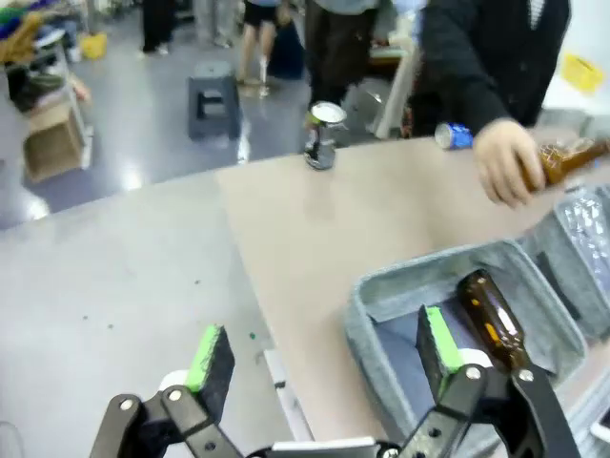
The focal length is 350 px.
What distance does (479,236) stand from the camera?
0.54 m

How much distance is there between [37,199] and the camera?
1.59m

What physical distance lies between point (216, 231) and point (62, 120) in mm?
1144

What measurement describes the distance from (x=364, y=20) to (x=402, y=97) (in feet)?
3.19

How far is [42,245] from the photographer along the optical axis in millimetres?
1384

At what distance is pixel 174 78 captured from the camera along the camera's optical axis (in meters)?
2.58

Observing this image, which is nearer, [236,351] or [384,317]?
[384,317]

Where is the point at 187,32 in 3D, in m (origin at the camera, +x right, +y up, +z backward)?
(-1.383, 2.341, -3.378)

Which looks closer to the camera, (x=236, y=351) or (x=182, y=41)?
(x=236, y=351)

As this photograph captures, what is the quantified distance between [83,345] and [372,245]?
48.23 inches

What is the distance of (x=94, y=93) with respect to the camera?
7.835 feet

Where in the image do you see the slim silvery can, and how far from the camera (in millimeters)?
(325, 135), 550 millimeters

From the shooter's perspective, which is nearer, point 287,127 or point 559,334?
point 559,334

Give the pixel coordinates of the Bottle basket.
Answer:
[382, 295]

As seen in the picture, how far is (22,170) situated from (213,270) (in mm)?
1658

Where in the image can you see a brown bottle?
(568, 158)

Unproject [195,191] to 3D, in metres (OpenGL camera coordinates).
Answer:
(-0.572, 0.224, -1.720)

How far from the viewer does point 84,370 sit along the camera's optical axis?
3.453 feet

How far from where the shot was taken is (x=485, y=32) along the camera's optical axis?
2.213 ft

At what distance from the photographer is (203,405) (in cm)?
9.7
